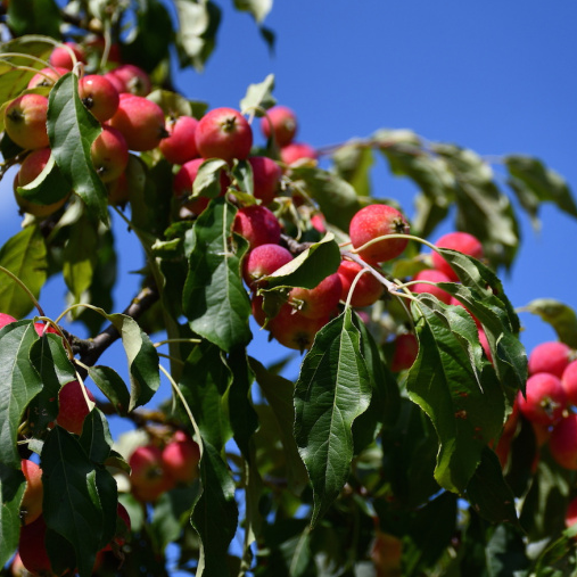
The depth of the green leaf at column 331, row 406 is 48.6 cm.
The depth of the branch at column 112, row 331 is 53.9 cm.
The depth of the spot at pixel column 220, row 385 is 52.6 cm.
The depth of the spot at pixel column 573, row 381 is 65.2 cm.
The depth of the spot at pixel column 228, row 262 is 53.0 cm.
The depth of the spot at pixel column 59, row 109 is 52.6 cm.
